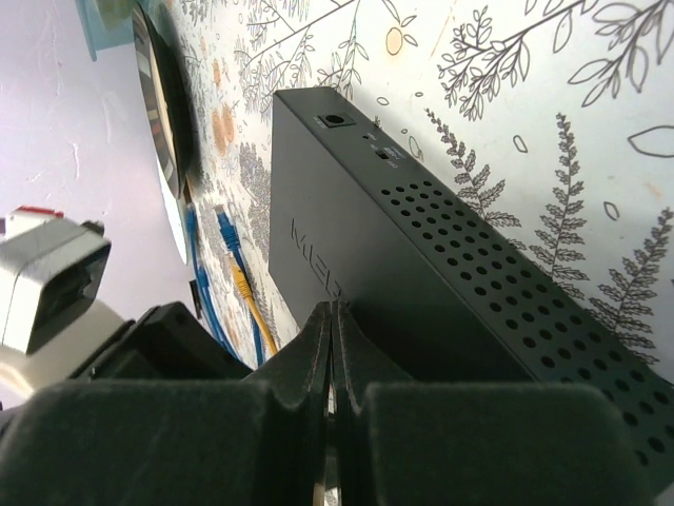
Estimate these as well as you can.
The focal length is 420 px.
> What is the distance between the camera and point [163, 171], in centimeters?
60 centimeters
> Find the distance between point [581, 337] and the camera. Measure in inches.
3 inches
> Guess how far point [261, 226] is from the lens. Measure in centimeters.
31 centimeters
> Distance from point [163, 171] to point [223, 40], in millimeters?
364 millimeters
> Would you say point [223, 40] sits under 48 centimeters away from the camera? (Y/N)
Y
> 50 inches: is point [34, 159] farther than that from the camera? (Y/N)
N
